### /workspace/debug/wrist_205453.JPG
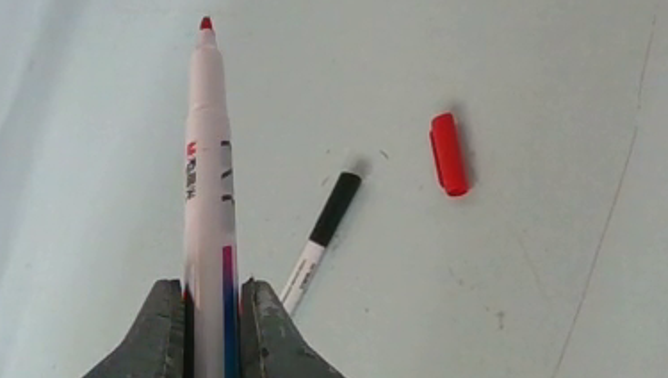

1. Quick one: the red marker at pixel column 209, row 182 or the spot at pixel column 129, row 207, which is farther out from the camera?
the spot at pixel column 129, row 207
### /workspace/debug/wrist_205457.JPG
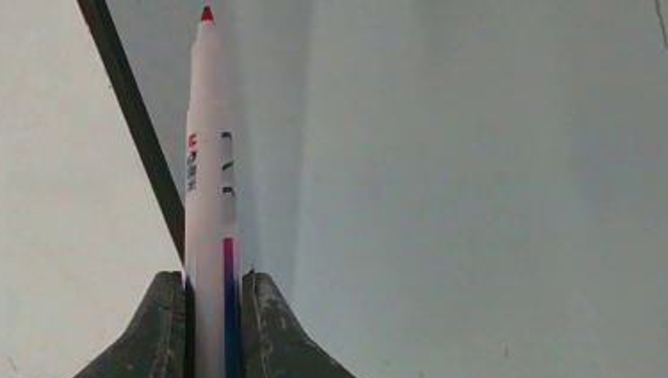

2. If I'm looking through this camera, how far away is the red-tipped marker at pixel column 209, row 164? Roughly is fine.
~15 cm
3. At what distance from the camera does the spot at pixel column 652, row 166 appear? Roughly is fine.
~28 cm
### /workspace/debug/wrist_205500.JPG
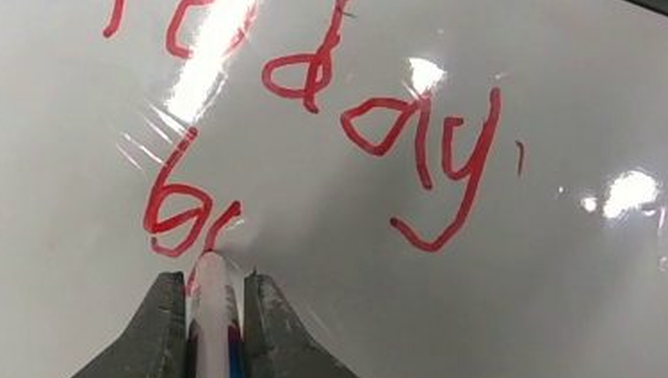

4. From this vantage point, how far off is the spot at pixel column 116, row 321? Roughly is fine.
~21 cm
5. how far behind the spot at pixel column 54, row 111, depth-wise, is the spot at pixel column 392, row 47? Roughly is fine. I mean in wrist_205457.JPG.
~10 cm
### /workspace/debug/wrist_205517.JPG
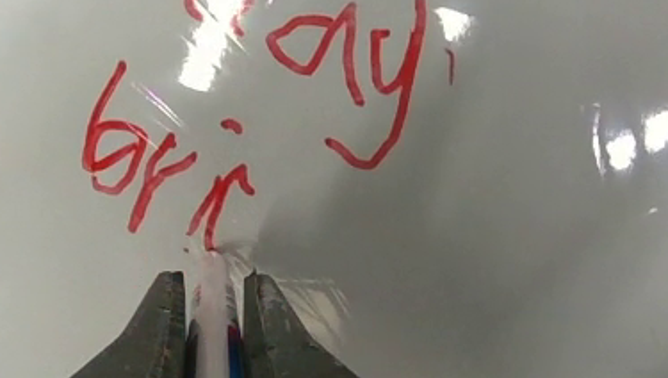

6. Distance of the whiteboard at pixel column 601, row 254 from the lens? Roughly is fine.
~20 cm
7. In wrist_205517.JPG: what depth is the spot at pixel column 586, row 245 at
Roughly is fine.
~20 cm
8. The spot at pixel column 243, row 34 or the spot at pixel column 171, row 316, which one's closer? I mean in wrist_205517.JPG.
the spot at pixel column 171, row 316
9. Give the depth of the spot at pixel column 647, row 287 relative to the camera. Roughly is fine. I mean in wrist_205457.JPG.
~27 cm
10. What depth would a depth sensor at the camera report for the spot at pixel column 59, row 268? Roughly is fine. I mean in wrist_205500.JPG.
~21 cm
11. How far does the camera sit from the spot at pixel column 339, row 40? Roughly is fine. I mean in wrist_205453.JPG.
~46 cm
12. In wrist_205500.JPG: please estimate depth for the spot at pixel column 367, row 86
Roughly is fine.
~20 cm
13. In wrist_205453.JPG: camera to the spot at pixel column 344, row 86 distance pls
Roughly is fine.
~45 cm
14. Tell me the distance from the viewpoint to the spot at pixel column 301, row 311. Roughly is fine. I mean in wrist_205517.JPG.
~21 cm
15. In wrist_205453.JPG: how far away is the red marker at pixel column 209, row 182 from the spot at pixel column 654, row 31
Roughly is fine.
~28 cm
